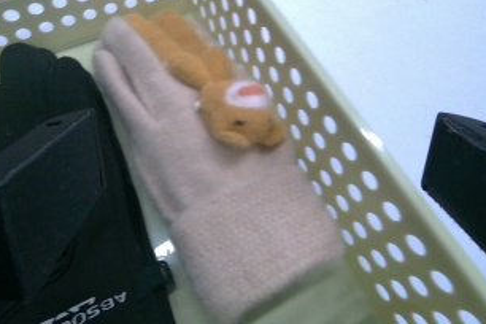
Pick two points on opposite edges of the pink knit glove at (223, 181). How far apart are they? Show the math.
Real span ≈ 14.2 cm
Edges: (157, 57), (282, 290)
Span in the image = √((282 - 157)² + (290 - 57)²) = 264 px
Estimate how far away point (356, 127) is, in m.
0.143
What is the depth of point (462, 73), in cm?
27.1
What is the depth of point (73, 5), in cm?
23.3
